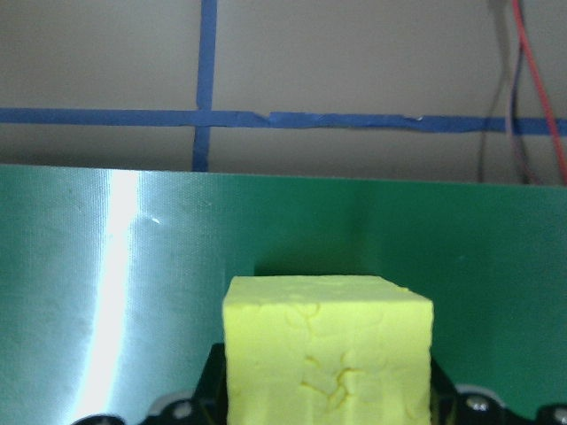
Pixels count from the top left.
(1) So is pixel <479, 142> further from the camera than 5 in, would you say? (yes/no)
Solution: yes
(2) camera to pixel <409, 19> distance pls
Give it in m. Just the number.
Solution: 0.239
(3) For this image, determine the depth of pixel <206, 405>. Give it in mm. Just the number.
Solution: 113
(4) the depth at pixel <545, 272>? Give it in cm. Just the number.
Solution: 17.1
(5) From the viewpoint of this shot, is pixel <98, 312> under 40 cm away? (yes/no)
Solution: yes
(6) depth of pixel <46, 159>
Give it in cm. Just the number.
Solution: 26.1
